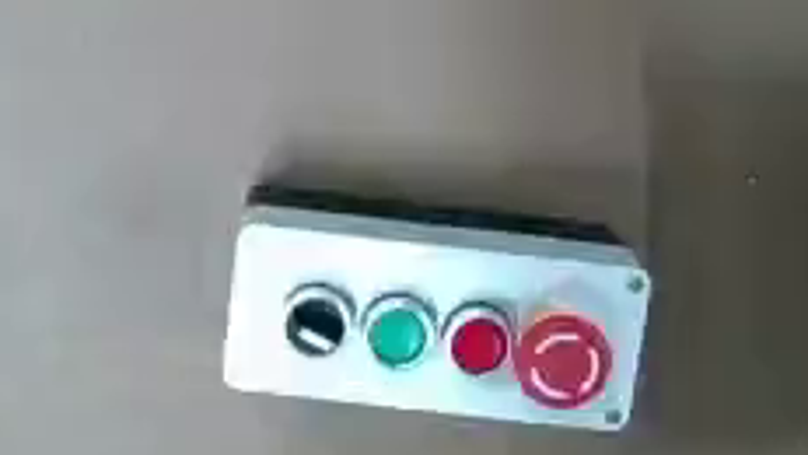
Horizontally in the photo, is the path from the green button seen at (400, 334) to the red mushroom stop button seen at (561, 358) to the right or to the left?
right
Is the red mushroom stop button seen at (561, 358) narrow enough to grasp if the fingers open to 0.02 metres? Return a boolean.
false
